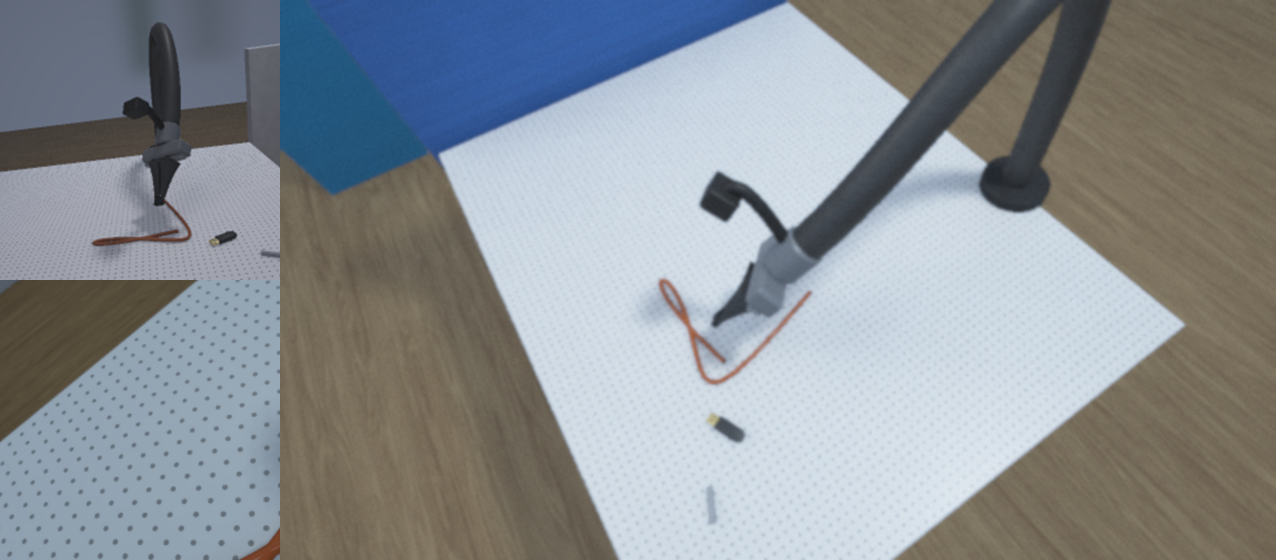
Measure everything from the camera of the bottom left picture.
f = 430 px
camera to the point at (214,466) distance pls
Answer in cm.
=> 22.7 cm
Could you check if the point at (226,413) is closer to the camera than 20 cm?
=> no
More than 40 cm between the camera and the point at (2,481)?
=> no
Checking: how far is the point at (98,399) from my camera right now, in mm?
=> 288 mm
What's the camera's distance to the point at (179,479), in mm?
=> 231 mm
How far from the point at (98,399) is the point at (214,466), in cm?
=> 9.8 cm
